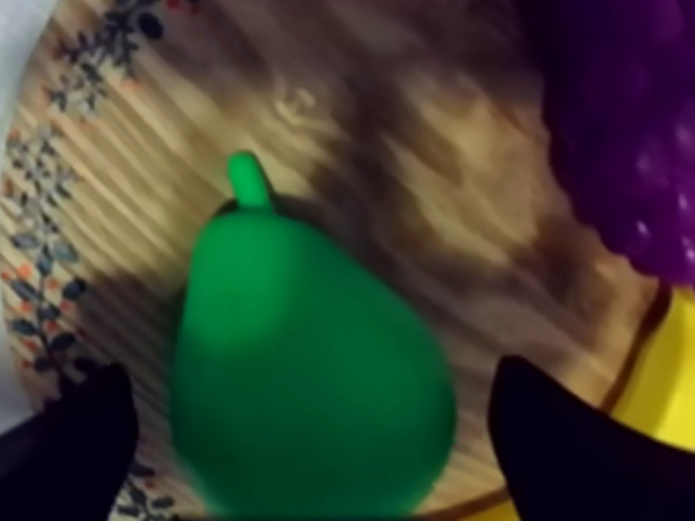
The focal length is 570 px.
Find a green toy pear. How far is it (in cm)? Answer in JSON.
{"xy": [314, 395], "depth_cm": 10.3}
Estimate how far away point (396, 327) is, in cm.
11.0
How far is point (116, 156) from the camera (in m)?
0.130
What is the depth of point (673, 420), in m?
0.145
